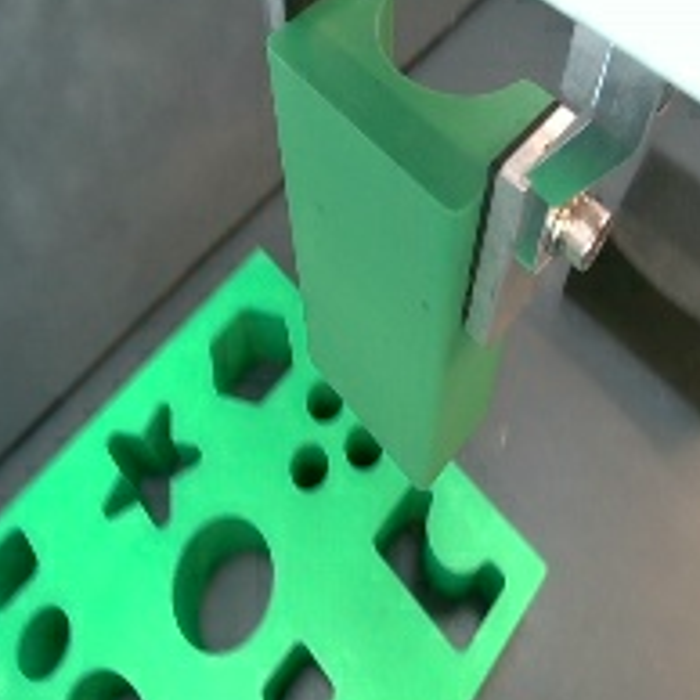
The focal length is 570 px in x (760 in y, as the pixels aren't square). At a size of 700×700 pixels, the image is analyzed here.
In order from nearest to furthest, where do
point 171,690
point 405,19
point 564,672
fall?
1. point 171,690
2. point 564,672
3. point 405,19

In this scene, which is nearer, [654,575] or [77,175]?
[654,575]

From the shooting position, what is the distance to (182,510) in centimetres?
31.1

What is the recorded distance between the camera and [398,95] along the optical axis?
5.03 inches

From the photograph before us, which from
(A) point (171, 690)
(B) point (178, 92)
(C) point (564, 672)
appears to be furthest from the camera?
(B) point (178, 92)

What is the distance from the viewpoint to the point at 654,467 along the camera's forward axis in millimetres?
356

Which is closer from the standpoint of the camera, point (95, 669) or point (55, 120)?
point (95, 669)

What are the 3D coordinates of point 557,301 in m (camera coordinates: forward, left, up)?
(0.408, -0.151, 0.027)

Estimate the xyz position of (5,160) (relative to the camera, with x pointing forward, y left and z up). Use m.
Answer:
(0.364, 0.223, 0.092)

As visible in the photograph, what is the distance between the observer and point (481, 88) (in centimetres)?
49.7

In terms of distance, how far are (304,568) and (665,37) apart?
0.864ft

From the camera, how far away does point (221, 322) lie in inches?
14.07

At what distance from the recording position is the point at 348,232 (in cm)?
15.0

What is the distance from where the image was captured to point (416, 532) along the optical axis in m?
0.34

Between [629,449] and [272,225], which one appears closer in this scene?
[629,449]

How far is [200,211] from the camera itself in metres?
0.43

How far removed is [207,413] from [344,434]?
81 millimetres

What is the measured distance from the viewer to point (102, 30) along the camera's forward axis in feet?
1.26

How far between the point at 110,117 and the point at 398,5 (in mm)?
258

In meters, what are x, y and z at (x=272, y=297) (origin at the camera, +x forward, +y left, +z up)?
(0.362, 0.049, 0.025)

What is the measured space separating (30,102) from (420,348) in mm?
337

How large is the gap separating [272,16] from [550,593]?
11.37 inches

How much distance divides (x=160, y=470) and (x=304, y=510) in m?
0.11
